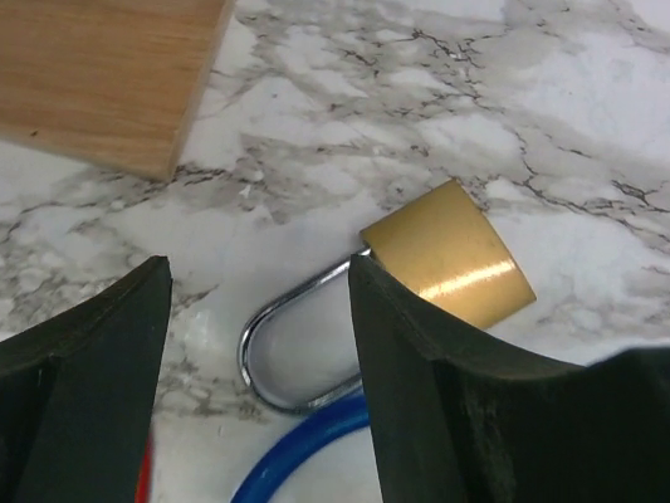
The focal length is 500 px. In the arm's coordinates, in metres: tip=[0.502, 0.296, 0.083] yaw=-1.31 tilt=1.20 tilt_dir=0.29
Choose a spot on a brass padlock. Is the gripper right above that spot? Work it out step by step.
Brass padlock: pixel (439, 244)
Going straight down, the gripper lands at: (279, 298)
Error right in the picture ≈ 0.066 m
Error up in the picture ≈ 0.017 m
Picture right, in the arm's axes = (cos(yaw), sin(yaw)) = (cos(-1.31), sin(-1.31)) = (0.258, -0.966)
Picture up, in the arm's axes = (-sin(yaw), cos(yaw)) = (0.966, 0.258)
Move = error right · picture right + error up · picture up = 0.066 · (0.258, -0.966) + 0.017 · (0.966, 0.258) = (0.033, -0.059) m
New position = tip + move = (0.502, 0.296) + (0.033, -0.059) = (0.535, 0.237) m
Distance to move = √(0.033² + (-0.059)²) = 0.068 m
Lined up (within 0.02 m)? 0.068 ≥ 0.02, so no
